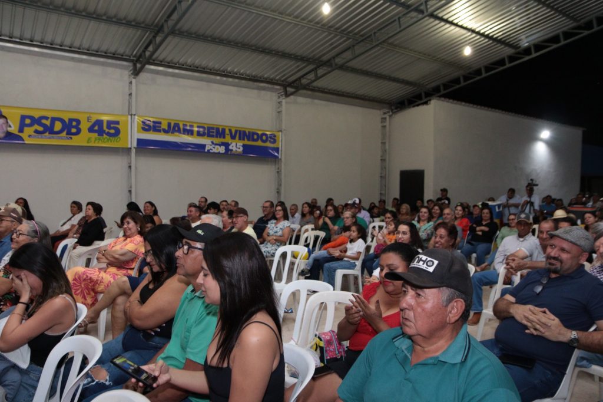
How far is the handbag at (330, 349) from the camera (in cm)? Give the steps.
Opposite edges: (318, 333), (336, 361)
Physical size: about 18.6 cm
Size in pixels = sqrt((336 - 318)^2 + (361 - 333)^2) = 33 px
Focal length: about 400 px
Distance from the camera = focal length * physical size / size in pixels = 400 * 18.6 / 33 = 225.5 cm
